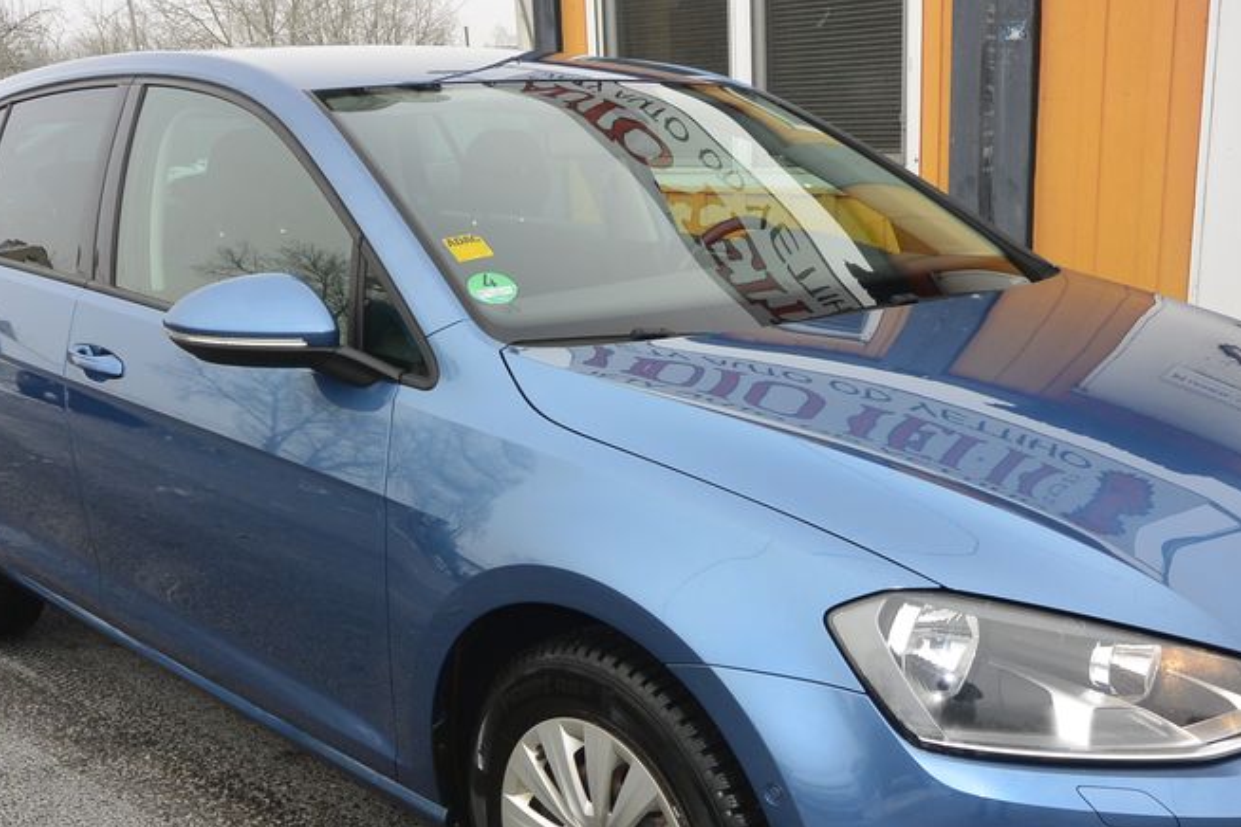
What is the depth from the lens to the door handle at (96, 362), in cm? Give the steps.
Edges: (69, 349), (123, 376)
Physical size across the line of sight ~ 11.0 cm
Apparent size = sqrt((123 - 69)**2 + (376 - 349)**2) = 60 px
Focal length ~ 1460 px
Distance = focal length * physical size / apparent size = 1460 * 11.0 / 60 = 267.7 cm
